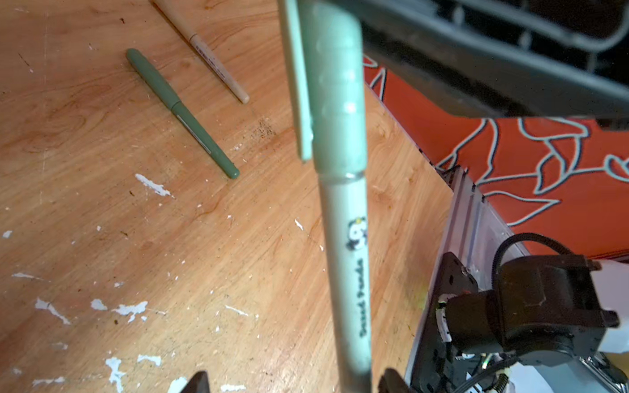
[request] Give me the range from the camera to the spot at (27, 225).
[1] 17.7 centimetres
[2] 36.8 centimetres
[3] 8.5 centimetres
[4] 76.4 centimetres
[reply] 1
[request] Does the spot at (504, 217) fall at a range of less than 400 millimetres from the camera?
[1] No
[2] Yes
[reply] 1
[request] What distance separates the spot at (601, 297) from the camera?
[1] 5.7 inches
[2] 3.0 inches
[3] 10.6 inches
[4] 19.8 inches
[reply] 3
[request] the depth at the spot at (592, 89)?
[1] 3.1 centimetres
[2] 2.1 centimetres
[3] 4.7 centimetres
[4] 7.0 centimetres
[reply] 4
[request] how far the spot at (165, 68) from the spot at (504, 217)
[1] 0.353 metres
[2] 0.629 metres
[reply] 2
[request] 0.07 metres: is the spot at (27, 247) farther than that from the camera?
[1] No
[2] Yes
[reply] 2
